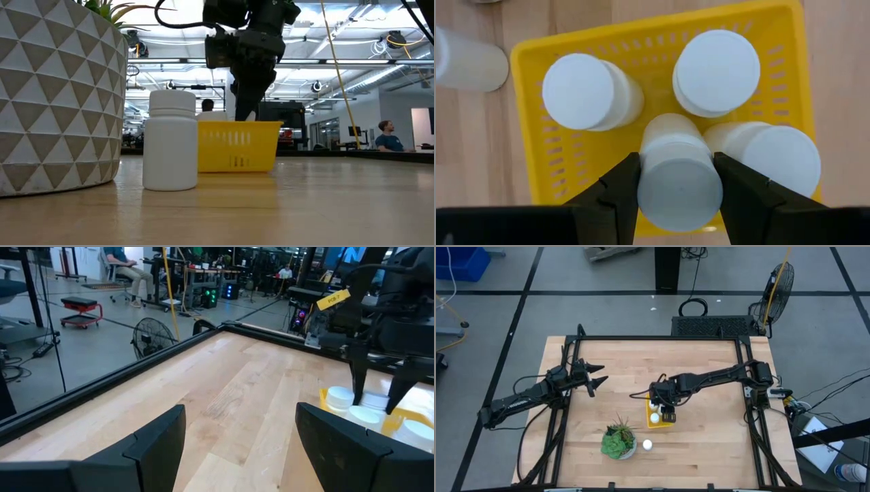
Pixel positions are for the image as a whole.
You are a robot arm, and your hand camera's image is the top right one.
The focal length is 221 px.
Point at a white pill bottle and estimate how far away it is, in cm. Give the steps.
Pixel: (678, 187)
Edges: (641, 170), (718, 175)
Size in pixels = √((718 − 641)² + (175 − 170)²) = 77 px
Physical size ≈ 2.9 cm
Depth = focal length × physical size ÷ size in pixels = 221 × 2.9 ÷ 77 = 8.3 cm
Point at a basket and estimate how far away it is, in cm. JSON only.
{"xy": [651, 82], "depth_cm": 16.7}
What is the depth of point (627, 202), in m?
0.074
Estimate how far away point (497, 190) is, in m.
0.189
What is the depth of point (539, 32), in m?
0.177
